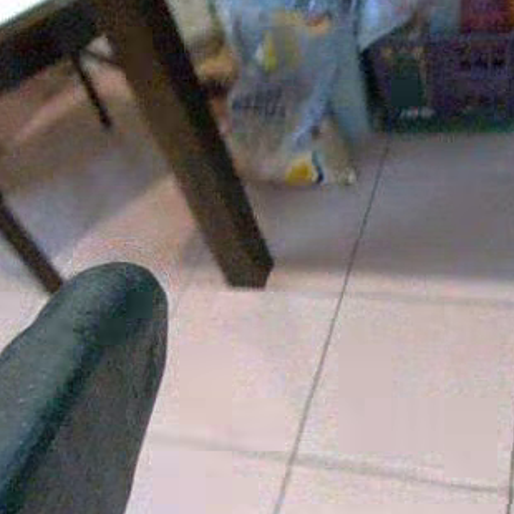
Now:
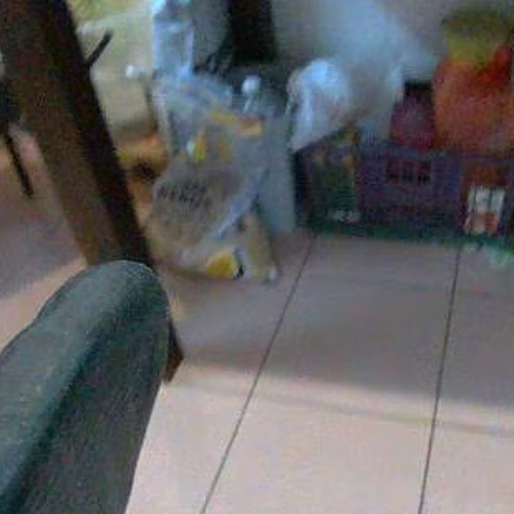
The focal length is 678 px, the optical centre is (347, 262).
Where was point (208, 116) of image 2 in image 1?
[273, 22]
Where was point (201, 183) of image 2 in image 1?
[273, 91]
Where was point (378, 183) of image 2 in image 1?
[451, 73]
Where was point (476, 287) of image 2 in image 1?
out of view
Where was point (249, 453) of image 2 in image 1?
[347, 348]
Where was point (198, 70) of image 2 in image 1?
out of view
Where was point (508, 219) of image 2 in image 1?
out of view
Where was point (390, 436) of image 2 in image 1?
[484, 323]
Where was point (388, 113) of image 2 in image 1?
out of view
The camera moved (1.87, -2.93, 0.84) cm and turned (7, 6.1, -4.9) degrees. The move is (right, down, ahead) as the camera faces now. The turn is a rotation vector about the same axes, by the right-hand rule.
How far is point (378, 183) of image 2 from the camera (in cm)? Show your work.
In image 1: (451, 73)
Lens distortion: small
Without the rotation = (451, 73) rotated by (-7, -6.1, 4.9) degrees = (388, 167)
Parallax in y = 167 - 183 = -16 px
Pixels from centre = 167 - 262 = -95 px
Depth = (focal length * move down - pixels from centre * move ahead) / parallax = (678 * (-2.93) - (-95) * 0.84) / (-16) = (-1986.54 - (-79.8)) / (-16) = -1906.74 / (-16) = 119.2 cm
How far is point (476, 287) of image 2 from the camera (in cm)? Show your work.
In image 1: out of view, so can't triangulate
Estimated depth ~ 116.5 cm
